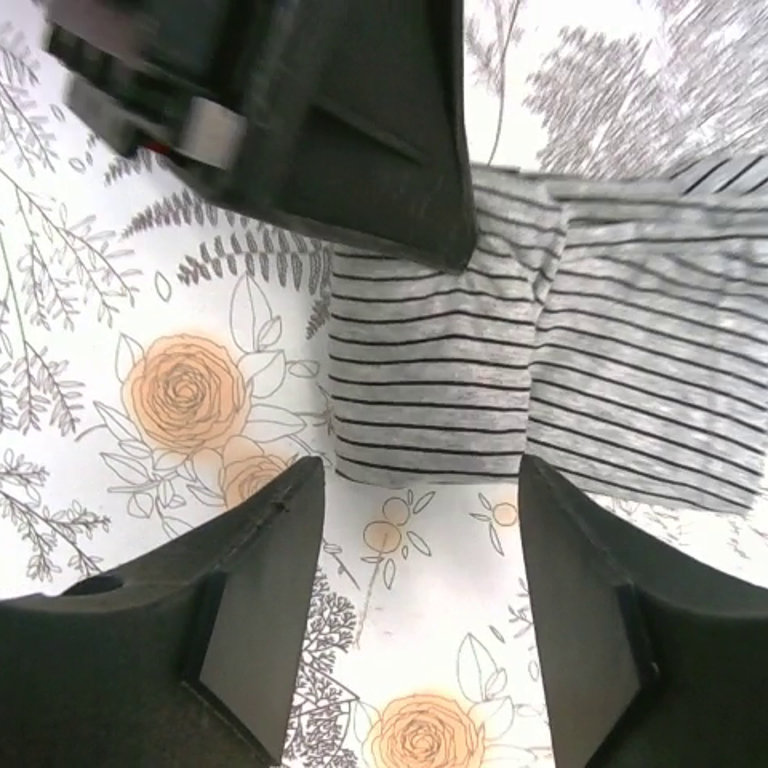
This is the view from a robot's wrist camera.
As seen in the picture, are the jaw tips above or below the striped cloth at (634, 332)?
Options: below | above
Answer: below
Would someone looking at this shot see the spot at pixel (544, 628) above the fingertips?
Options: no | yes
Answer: no
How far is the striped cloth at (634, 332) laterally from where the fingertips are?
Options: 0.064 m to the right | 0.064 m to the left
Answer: 0.064 m to the right
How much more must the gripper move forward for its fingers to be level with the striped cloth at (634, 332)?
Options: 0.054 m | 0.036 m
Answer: 0.054 m
